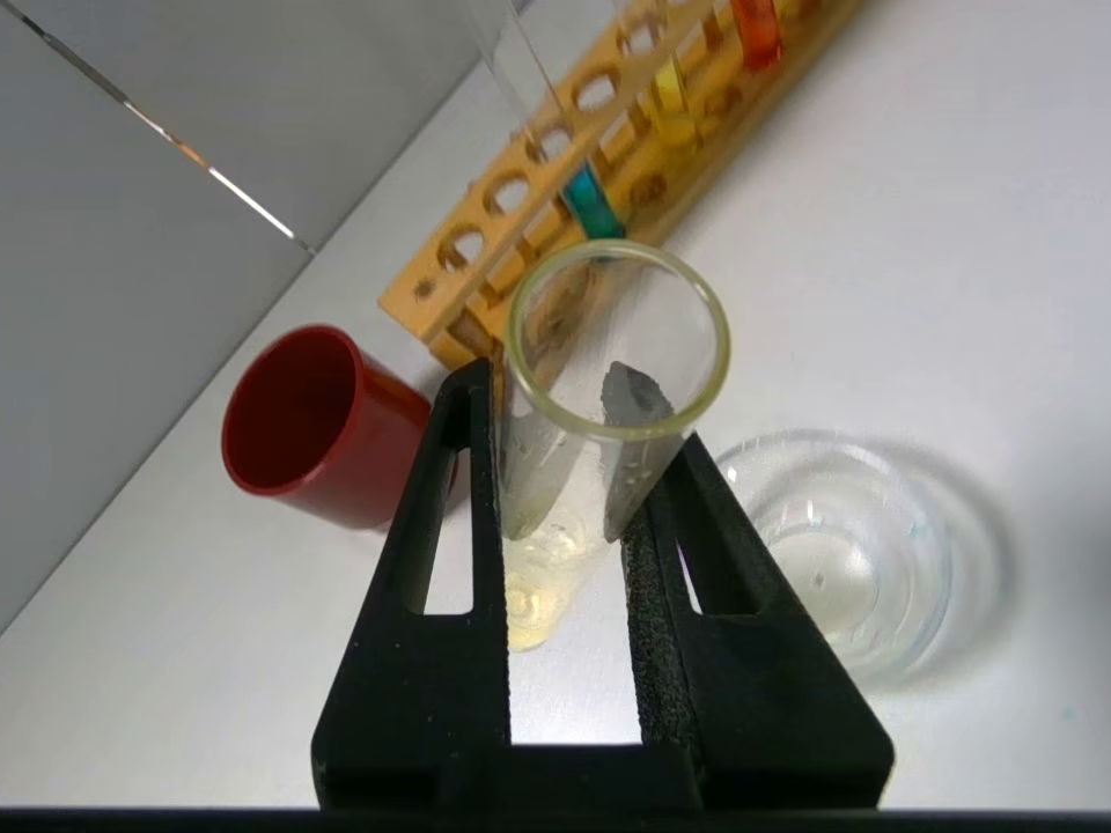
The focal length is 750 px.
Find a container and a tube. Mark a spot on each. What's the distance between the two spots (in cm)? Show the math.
Container: pixel (840, 555), depth ≈ 27.7 cm
Tube: pixel (552, 544), depth ≈ 11.0 cm
Difference across the image ≈ 12.7 cm
Depth difference = 27.7 - 11.0 = 16.7 cm
Straight-line distance = √(difference across the image² + depth difference²) = √(12.7² + 16.7²) = 21.0 cm
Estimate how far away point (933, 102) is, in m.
0.330
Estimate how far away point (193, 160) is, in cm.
43.7
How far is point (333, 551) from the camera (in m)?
0.405
